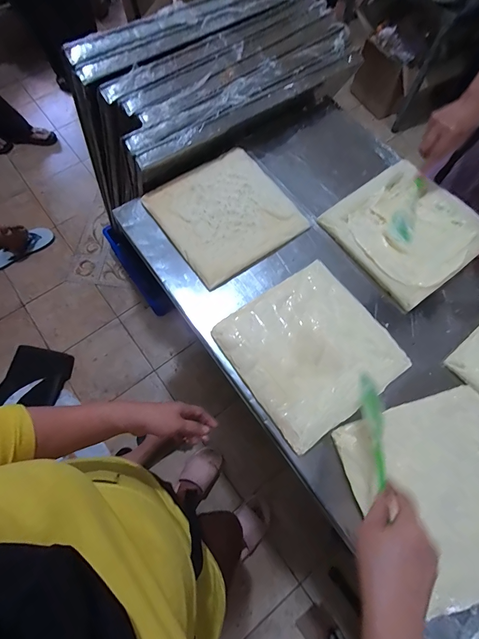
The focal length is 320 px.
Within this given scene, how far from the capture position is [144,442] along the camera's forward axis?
116.4 cm

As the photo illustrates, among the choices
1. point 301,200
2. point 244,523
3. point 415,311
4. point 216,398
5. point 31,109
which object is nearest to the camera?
point 415,311

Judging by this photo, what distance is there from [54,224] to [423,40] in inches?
82.47

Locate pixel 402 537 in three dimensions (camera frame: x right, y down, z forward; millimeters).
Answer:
(156, 207, 309)

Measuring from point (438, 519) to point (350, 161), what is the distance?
689 mm

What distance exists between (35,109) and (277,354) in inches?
97.39

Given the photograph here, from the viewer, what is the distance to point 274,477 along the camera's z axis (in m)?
1.192

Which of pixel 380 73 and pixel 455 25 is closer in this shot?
pixel 455 25

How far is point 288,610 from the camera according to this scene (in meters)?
1.061

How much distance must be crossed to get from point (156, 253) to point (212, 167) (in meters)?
0.232

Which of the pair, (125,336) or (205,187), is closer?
(205,187)

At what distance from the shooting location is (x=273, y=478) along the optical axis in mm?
1190

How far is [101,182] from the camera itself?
0.952 meters

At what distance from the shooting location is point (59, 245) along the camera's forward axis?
1.607 m

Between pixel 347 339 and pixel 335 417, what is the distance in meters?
0.134

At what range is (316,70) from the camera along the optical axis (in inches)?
28.89

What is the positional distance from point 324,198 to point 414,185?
18.5 centimetres

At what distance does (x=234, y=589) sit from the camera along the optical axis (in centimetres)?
107.6

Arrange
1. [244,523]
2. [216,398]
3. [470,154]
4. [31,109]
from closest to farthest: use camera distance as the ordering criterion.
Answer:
[470,154] → [244,523] → [216,398] → [31,109]

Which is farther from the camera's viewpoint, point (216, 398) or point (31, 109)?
point (31, 109)

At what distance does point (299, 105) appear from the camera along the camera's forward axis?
77.0cm

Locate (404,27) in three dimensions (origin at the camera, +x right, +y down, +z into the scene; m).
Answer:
(0.879, -1.553, 1.724)

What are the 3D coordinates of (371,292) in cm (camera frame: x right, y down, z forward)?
(25.2, -5.2, 62.0)
